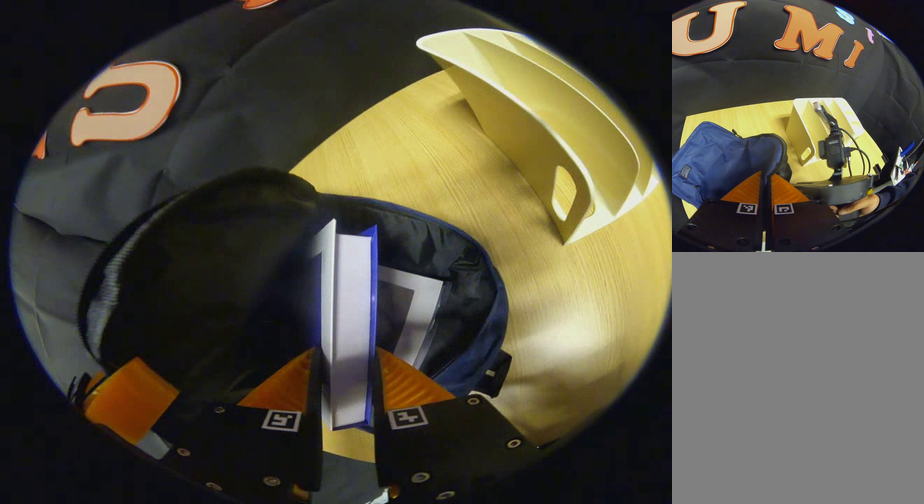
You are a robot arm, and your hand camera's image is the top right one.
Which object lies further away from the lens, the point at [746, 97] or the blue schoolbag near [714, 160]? The point at [746, 97].
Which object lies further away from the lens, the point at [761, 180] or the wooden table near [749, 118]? The wooden table near [749, 118].
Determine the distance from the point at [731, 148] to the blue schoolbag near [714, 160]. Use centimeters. 7.4 cm.
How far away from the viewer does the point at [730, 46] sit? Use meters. 0.259 m.
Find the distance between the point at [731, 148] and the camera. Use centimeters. 30.6 cm.
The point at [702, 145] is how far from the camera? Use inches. 10.4 in.
